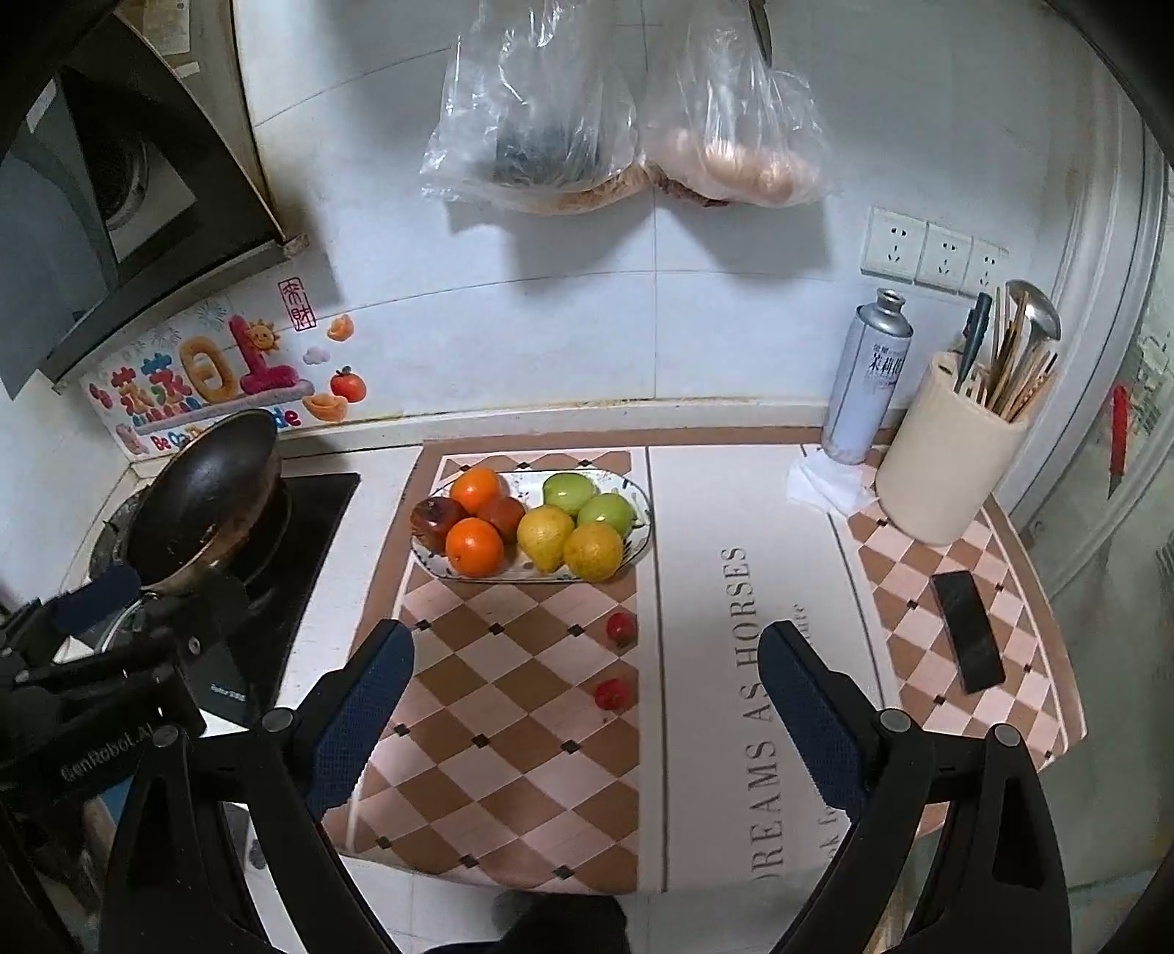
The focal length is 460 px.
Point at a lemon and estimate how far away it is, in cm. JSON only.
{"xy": [593, 551], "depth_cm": 42.1}
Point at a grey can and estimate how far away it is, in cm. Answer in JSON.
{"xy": [870, 365], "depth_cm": 45.0}
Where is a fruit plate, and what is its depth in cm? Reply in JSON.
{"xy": [523, 485], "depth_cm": 56.4}
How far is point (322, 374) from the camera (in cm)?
58.2
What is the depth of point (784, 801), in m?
0.304
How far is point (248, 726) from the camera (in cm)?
36.4
